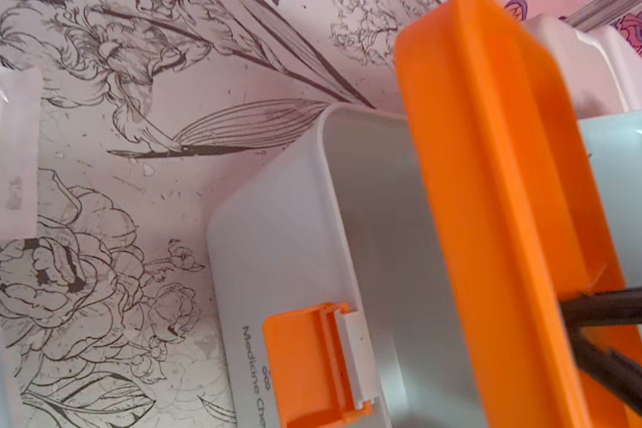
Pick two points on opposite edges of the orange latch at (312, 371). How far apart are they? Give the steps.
Actual span: about 3.2 cm
Edge pixels: (272, 381), (348, 363)
Apparent span = sqrt((348 - 272)^2 + (381 - 363)^2) = 78 px
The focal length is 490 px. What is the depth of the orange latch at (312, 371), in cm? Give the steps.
Depth = focal length * actual span / apparent span = 490 * 3.2 / 78 = 20.1 cm
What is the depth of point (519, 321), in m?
0.14
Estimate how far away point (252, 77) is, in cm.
37.4
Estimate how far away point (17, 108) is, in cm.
25.0
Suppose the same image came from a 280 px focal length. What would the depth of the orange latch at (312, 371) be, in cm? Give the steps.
Depth = focal length * actual span / apparent span = 280 * 3.2 / 78 = 11.5 cm
